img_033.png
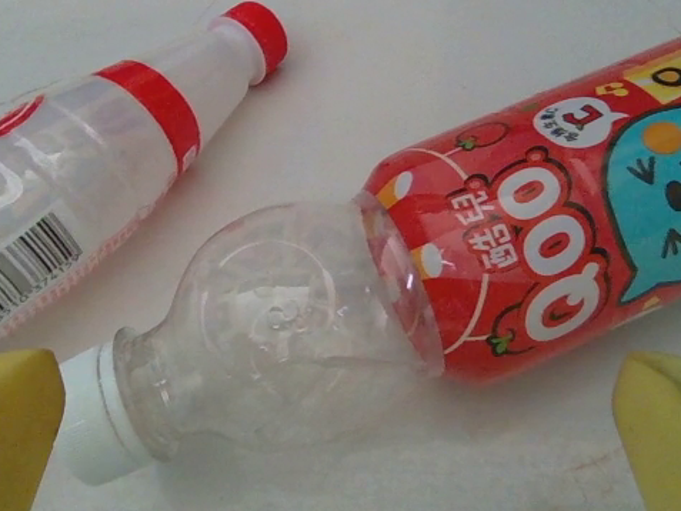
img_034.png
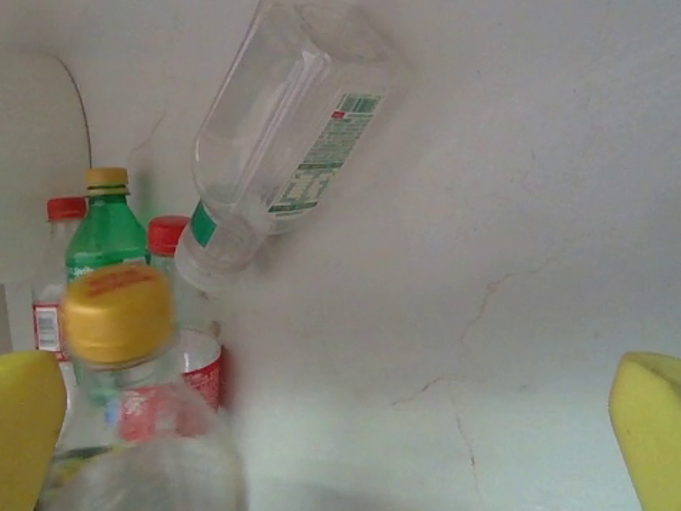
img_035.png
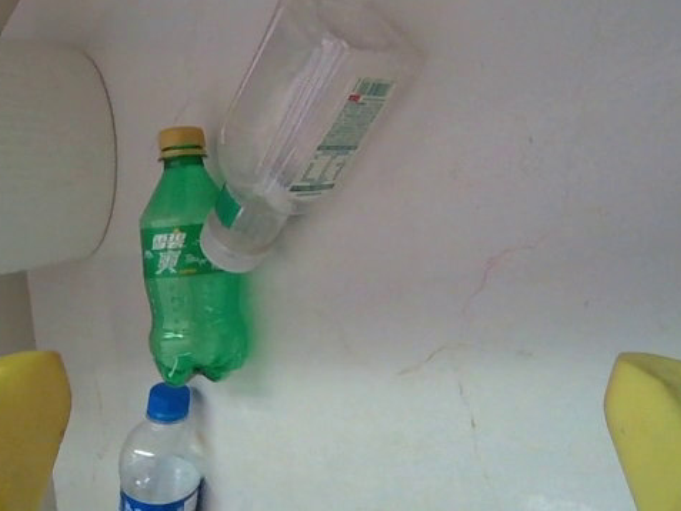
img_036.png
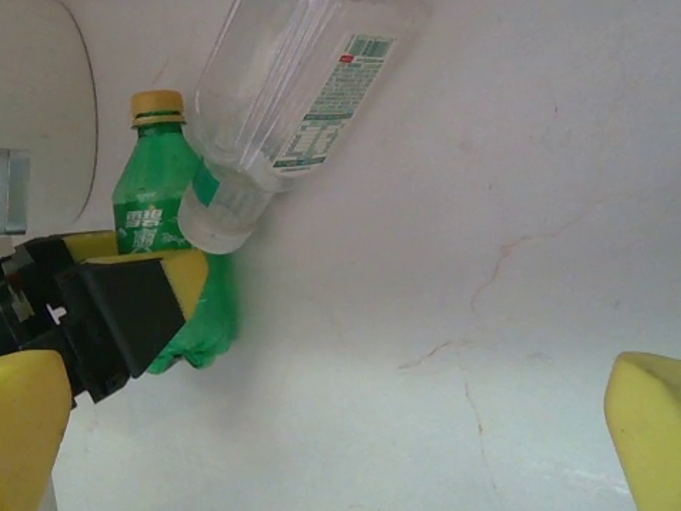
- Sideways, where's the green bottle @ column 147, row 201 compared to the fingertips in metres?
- 0.103 m left
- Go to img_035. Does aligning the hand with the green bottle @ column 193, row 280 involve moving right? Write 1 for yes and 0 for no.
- 0
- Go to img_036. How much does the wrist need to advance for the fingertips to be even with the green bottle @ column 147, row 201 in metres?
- 0.198 m
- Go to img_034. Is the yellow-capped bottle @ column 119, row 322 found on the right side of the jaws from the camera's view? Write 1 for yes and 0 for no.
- 0
